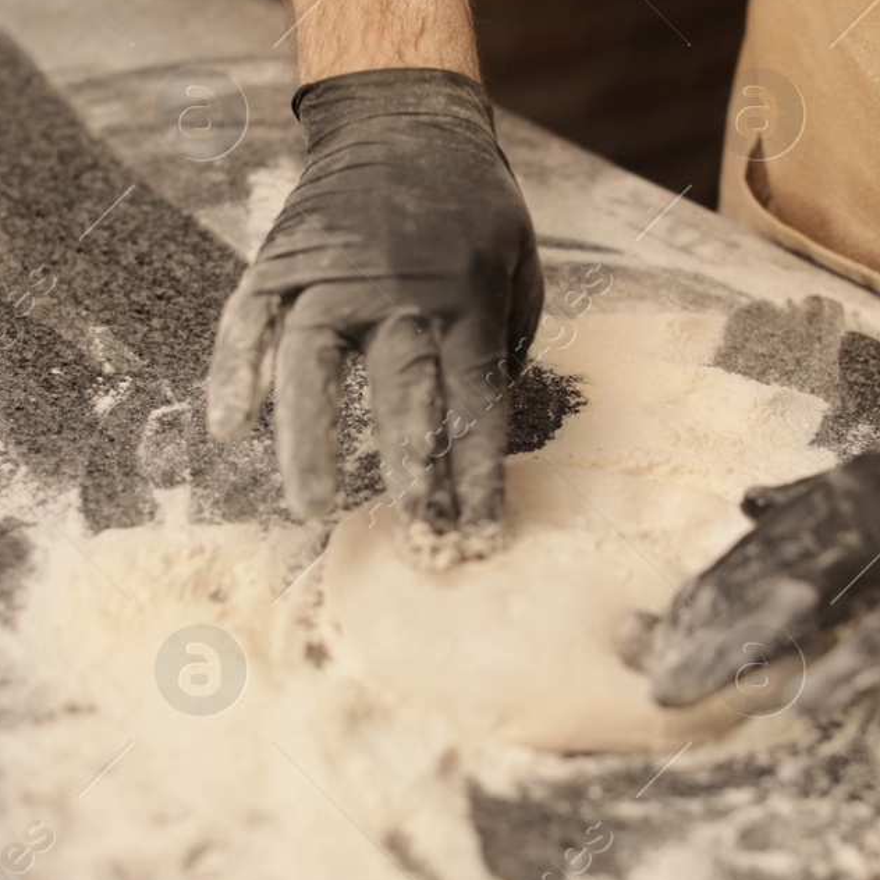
- Tell me the distance from the viewpoint to the pizza dough located at (535,611).
- 29.5 inches
